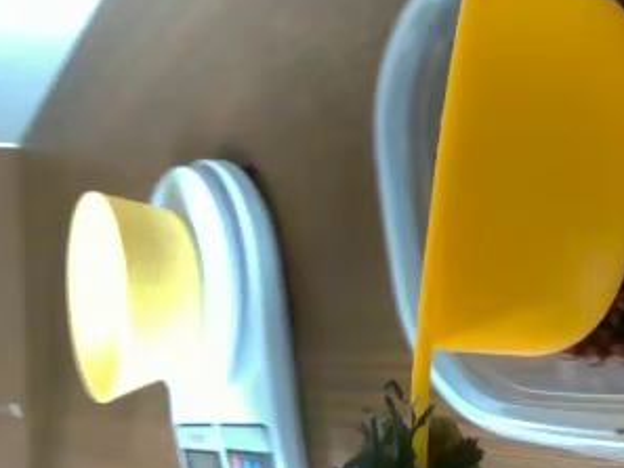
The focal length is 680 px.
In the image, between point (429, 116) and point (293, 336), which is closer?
point (429, 116)

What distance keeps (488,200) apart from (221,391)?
34.4 cm

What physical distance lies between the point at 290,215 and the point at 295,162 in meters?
0.03

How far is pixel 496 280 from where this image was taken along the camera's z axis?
0.10 m

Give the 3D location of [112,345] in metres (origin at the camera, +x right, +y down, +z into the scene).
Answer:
(-0.122, 0.069, 0.457)

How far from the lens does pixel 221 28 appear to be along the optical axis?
47.9 cm

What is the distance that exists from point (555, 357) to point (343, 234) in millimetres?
184

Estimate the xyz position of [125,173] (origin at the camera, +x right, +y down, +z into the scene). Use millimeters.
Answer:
(-172, -58, 677)

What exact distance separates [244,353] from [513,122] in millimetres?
312

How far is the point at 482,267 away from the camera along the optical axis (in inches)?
3.74

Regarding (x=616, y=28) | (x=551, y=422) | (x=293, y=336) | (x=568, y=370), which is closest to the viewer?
(x=616, y=28)

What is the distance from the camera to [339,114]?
35.0 cm

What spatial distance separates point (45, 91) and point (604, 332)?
93.8 cm

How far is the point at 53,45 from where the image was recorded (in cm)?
84.4

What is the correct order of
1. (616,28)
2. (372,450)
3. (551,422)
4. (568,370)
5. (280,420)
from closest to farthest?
(372,450), (616,28), (551,422), (568,370), (280,420)

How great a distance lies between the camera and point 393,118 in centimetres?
18.4

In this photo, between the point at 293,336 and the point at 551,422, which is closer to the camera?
the point at 551,422

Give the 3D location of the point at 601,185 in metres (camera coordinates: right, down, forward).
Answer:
(0.043, -0.007, 0.097)

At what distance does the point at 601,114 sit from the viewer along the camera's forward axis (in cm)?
9.7

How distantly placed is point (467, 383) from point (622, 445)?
0.04 m

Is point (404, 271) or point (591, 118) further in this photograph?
point (404, 271)

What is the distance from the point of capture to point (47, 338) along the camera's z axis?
3.234ft

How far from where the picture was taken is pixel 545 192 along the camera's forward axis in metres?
0.10
